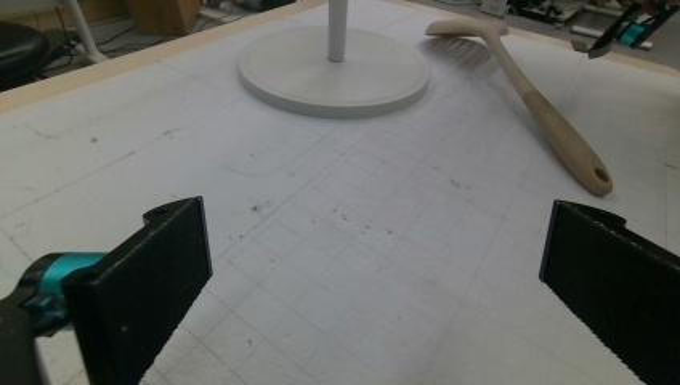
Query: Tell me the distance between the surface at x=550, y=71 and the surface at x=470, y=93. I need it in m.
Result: 0.149 metres.
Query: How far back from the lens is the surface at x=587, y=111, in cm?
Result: 36.4 centimetres.
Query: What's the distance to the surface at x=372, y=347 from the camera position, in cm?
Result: 16.3 centimetres.
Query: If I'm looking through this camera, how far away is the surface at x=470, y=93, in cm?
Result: 37.7 centimetres.
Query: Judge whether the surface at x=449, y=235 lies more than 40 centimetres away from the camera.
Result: No.
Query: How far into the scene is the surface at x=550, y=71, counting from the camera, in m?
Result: 0.439 metres.
